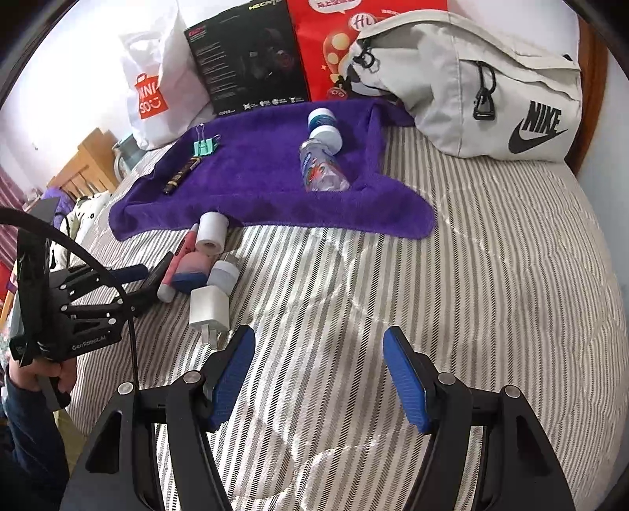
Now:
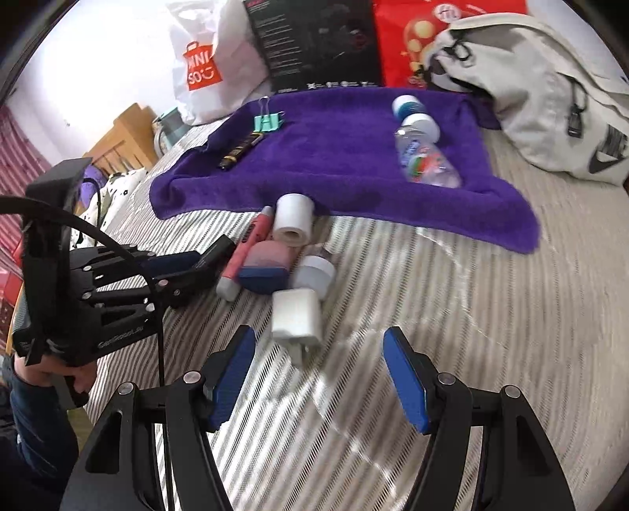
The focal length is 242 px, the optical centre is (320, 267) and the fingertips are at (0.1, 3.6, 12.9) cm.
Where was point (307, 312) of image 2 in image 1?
[211, 304]
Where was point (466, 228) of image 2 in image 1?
[352, 224]
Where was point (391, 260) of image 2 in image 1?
[286, 258]
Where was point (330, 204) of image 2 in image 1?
[240, 217]
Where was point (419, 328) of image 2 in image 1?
[304, 313]
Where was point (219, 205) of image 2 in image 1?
[162, 226]
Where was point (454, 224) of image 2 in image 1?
[342, 221]
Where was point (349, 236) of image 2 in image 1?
[255, 242]
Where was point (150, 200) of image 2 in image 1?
[110, 225]
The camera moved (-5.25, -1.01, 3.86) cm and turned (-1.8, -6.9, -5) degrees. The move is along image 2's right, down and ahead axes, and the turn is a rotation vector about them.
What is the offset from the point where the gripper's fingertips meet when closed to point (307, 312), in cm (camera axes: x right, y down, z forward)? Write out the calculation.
Same point in image 1: (211, 304)
Lens distortion: too large to triangulate
Depth ≈ 12.9 cm
Right of the camera = (x - centre x) · depth / focal length = (307 - 320) · 12.9 / 242 = -0.7 cm
Down from the camera = (y - centre y) · depth / focal length = (312 - 267) · 12.9 / 242 = 2.4 cm
From the fingertips = (right, down, depth) - fingertips = (-0.7, 2.4, 12.9) - (0.1, 3.6, 12.9) = (-0.8, -1.2, 0.0) cm
Between the fingers? maybe
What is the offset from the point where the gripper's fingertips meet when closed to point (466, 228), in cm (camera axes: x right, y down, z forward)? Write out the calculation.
Same point in image 1: (352, 224)
Lens distortion: too large to triangulate
Depth ≈ 14.9 cm
Right of the camera ≈ 10.4 cm
Down from the camera ≈ -2.7 cm
From the fingertips = (right, down, depth) - fingertips = (10.4, -2.7, 14.9) - (0.1, 3.6, 12.9) = (10.3, -6.3, 2.0) cm
Between the fingers? no
